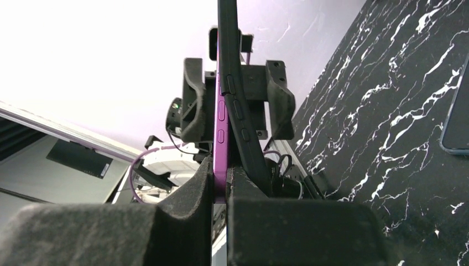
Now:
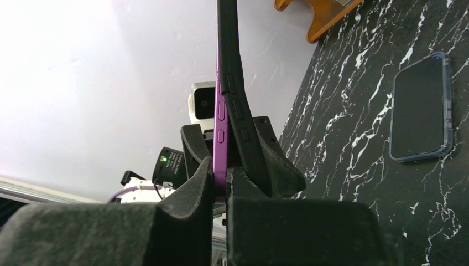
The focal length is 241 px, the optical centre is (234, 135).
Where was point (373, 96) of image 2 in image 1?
[431, 70]
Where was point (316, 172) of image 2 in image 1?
[341, 145]
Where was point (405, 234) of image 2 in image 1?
[436, 232]
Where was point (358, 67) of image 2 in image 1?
[419, 31]
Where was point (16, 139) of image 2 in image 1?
[33, 68]
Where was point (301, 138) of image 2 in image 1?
[330, 105]
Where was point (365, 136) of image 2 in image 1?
[411, 115]
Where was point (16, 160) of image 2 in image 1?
[34, 89]
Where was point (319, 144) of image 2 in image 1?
[351, 116]
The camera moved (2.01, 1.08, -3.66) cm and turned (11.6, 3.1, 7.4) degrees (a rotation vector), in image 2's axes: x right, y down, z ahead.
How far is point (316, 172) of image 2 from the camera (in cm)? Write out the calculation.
Match in image 1: (341, 145)
Lens distortion: small
With the camera's turn undone = (341, 145) rotated by (-11.6, -3.1, -7.4) degrees = (332, 181)
Shift in x = 332 - 316 = 16 px
Pixels from centre = 332 - 234 = 98 px
Depth = (focal length * move right - pixels from centre * move ahead) / shift = (241 * 2.01 - 98 * (-3.66)) / 16 = (484.41 - (-358.68)) / 16 = 843.09 / 16 = 52.7 cm
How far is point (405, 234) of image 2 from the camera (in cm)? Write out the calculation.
Match in image 1: (436, 232)
Lens distortion: small
With the camera's turn undone = (436, 232) rotated by (-11.6, -3.1, -7.4) degrees = (447, 259)
Shift in x = 447 - 405 = 42 px
Pixels from centre = 447 - 234 = 213 px
Depth = (focal length * move right - pixels from centre * move ahead) / shift = (241 * 2.01 - 213 * (-3.66)) / 42 = (484.41 - (-779.58)) / 42 = 1263.99 / 42 = 30.1 cm
